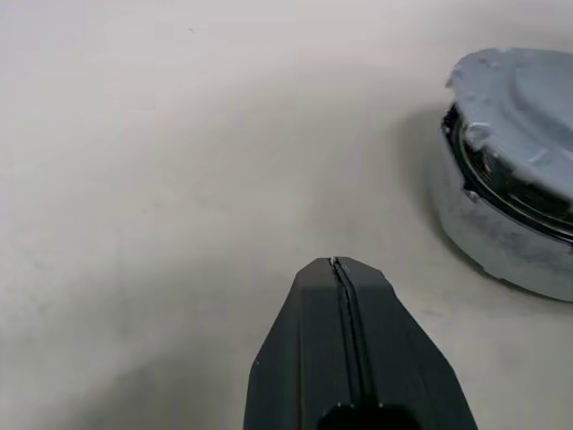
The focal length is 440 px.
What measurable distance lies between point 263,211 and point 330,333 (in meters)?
0.095

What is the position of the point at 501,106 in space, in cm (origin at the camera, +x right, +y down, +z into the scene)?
(6.6, -3.3, 13.1)

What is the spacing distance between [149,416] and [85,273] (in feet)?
0.176

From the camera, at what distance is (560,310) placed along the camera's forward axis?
12.8 cm

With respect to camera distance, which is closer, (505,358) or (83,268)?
(505,358)

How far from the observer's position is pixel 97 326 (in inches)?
5.01

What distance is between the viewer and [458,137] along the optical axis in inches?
5.45

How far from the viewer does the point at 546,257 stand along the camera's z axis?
0.382 ft

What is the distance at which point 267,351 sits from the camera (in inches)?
2.69

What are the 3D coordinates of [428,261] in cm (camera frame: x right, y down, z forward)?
(4.6, 1.5, 14.1)

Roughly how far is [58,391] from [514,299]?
0.134 meters

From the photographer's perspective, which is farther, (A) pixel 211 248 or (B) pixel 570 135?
(A) pixel 211 248

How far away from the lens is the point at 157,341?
0.124 m

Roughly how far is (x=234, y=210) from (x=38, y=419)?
0.280 ft

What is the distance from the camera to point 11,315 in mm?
130

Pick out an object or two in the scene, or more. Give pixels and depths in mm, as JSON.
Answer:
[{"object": "housing wall", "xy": [518, 244], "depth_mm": 119}, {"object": "lid", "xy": [560, 107], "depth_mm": 124}]

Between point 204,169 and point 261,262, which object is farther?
point 204,169

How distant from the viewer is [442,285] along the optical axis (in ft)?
0.443
